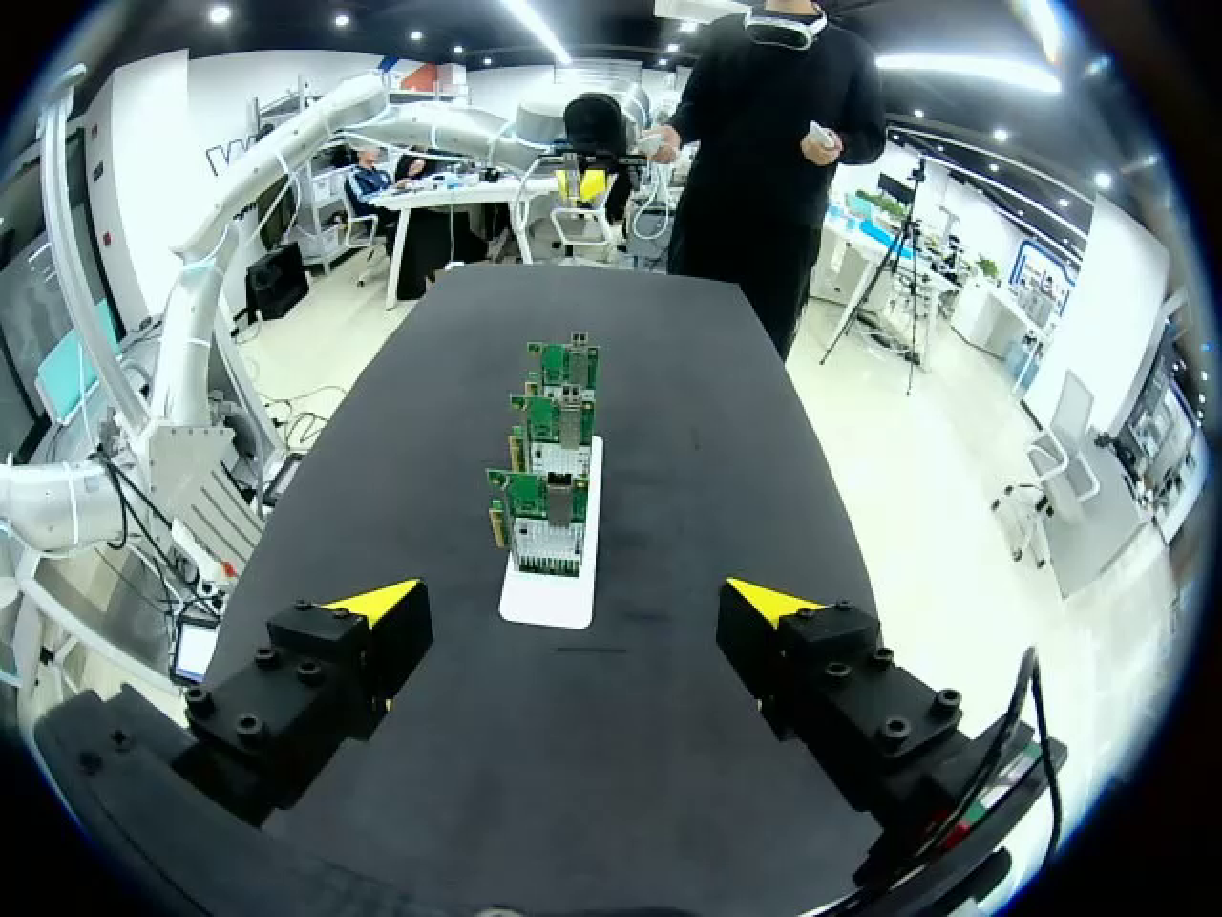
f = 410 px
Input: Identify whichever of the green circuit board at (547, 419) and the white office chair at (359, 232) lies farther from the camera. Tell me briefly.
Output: Looks like the white office chair.
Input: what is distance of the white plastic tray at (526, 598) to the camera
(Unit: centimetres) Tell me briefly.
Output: Around 33 cm.
